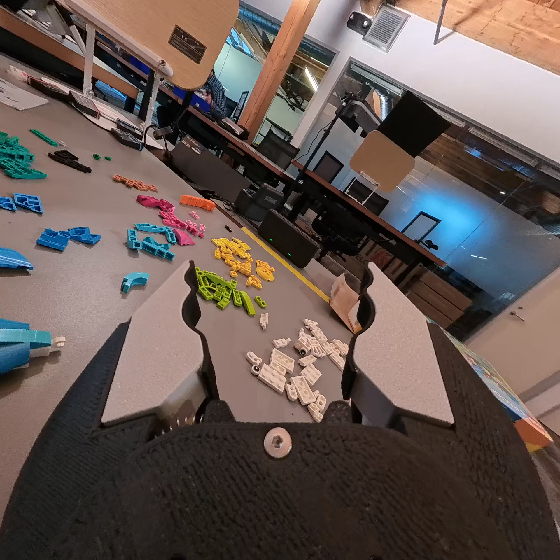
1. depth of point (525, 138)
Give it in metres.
2.695 metres
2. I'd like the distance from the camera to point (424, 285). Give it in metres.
3.451 metres
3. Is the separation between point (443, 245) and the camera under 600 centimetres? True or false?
true
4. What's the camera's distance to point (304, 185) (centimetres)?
168.9 centimetres
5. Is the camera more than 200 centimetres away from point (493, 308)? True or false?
true
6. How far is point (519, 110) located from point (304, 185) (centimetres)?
300.9 centimetres
